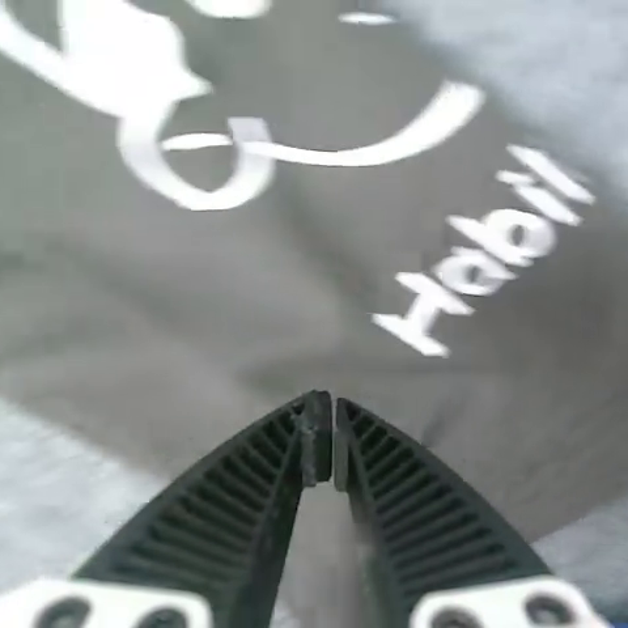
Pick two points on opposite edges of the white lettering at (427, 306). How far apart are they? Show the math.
Actual size ~ 1.9 cm
Edges: (404, 342), (440, 286)
Size in pixels = sqrt((440 - 404)**2 + (342 - 286)**2) = 67 px
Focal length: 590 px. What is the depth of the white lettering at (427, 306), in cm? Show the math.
Distance from the camera = focal length * actual size / size in pixels = 590 * 1.9 / 67 = 16.7 cm
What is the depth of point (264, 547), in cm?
9.2
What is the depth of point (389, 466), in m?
0.110
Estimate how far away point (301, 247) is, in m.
0.156
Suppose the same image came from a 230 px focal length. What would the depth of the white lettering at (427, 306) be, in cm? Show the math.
Distance from the camera = focal length * actual size / size in pixels = 230 * 1.9 / 67 = 6.5 cm
